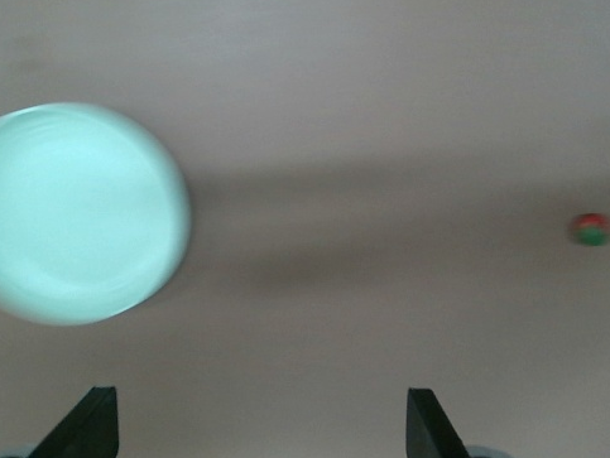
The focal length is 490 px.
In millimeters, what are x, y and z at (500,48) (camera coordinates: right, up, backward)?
(181, 167, -449)

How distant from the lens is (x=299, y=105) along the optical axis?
1.466 ft

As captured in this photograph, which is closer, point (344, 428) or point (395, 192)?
point (395, 192)

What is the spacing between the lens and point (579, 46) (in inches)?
17.89

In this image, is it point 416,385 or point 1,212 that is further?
point 416,385

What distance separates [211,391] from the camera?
51.7 cm

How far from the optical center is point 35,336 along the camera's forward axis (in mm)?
484

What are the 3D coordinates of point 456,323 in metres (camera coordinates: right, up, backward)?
(0.160, -0.100, -0.522)

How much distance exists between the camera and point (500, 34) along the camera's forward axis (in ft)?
1.462

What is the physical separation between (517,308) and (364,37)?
0.321 m

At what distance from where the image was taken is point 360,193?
47.4 cm

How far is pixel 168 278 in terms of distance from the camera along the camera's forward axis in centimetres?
47.9

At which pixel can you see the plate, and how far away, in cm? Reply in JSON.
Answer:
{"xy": [62, 215], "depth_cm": 44.8}

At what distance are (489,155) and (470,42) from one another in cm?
10.8

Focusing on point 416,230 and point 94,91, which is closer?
point 94,91

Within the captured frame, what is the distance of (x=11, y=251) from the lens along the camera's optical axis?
0.448m

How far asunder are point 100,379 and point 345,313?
0.261 m

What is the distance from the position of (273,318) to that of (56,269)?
0.706 feet
